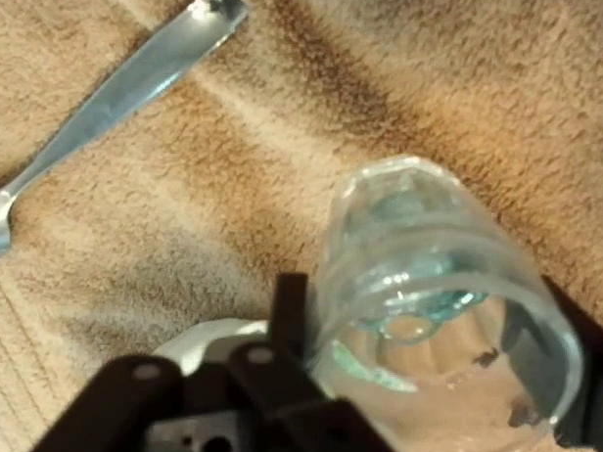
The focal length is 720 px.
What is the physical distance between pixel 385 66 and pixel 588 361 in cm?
13.3

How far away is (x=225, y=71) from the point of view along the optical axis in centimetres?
25.3

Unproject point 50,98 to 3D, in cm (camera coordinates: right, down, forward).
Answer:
(-9.8, -5.0, 27.9)

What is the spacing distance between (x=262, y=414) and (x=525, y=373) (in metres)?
0.072

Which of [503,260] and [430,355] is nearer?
[503,260]

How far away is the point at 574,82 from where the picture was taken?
0.225m

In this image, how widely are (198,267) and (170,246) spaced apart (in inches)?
0.60

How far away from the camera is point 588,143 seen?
235 millimetres

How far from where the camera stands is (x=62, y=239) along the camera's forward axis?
12.58 inches

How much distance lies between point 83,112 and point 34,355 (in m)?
0.161

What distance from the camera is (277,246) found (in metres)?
0.291

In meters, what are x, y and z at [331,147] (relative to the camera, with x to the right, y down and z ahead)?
(0.010, -0.028, 0.257)

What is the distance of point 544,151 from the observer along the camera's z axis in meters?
0.240

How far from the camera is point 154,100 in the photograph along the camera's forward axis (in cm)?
26.7

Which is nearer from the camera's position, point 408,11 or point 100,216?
point 408,11

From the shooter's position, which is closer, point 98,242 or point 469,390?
point 469,390

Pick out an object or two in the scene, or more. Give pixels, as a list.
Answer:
- glass cup (409,248)

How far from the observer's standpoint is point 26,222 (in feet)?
1.050
